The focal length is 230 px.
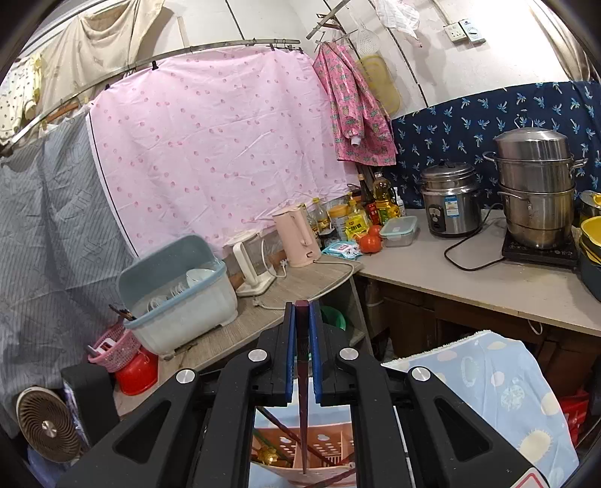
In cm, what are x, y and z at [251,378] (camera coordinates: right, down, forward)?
(-1.7, 4.2, 6.8)

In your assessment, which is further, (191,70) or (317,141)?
(317,141)

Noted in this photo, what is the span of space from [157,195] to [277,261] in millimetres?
610

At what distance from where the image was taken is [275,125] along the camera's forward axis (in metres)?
1.00

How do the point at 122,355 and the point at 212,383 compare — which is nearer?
the point at 212,383

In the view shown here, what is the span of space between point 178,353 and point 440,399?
2.672 feet

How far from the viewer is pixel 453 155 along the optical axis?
827 mm

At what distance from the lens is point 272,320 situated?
0.69m

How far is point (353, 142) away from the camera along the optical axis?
1.01 metres

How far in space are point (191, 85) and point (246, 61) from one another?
0.33 metres

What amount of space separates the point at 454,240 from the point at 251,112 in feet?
3.39

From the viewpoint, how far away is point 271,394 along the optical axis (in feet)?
0.21

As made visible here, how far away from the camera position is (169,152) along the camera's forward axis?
2.487ft

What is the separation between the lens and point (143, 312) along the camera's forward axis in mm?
691

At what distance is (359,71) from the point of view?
0.92 meters

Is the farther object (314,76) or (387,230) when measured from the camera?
(314,76)

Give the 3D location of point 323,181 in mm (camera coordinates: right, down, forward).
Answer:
(114, -379, 1202)
